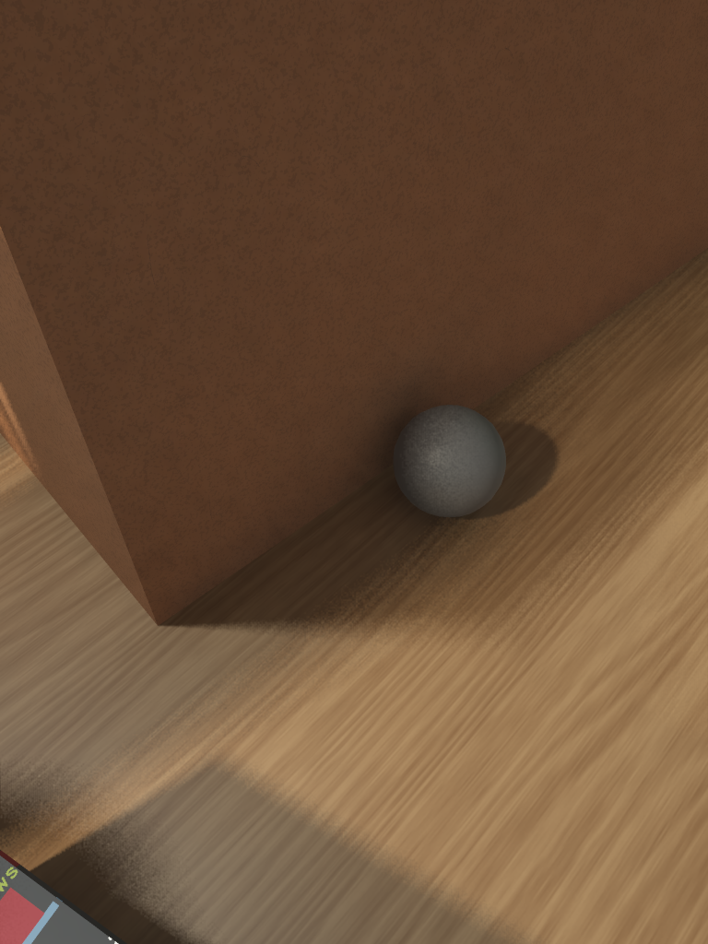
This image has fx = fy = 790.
Query: Is the ball more than 0.09 m in width?
Result: no
